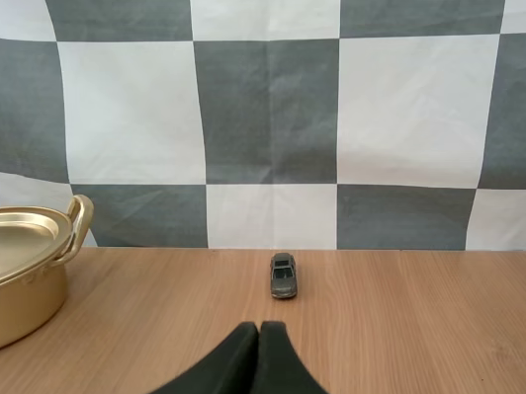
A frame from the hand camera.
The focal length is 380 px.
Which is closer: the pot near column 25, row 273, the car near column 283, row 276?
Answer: The pot
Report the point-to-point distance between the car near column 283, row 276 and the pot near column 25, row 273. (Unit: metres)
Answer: ~0.218 m
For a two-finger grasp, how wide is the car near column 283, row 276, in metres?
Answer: ~0.025 m
